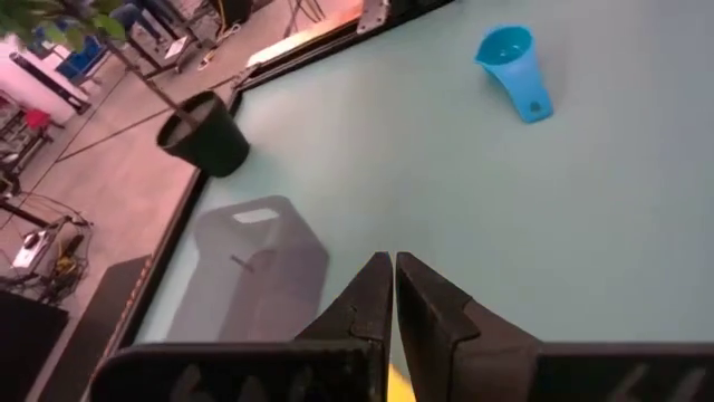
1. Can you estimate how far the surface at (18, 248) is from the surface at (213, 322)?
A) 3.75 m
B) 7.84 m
A)
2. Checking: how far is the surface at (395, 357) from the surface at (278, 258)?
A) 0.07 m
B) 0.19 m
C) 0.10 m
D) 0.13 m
B)
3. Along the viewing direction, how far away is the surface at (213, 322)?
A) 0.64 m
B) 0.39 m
B)
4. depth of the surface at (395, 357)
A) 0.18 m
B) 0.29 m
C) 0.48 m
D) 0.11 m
B)
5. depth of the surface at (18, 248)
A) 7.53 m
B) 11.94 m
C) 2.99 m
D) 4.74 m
C)
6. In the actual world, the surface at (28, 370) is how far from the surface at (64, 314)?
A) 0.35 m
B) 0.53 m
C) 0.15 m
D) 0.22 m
A)
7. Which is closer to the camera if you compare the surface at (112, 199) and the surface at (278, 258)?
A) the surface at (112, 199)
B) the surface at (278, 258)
B)
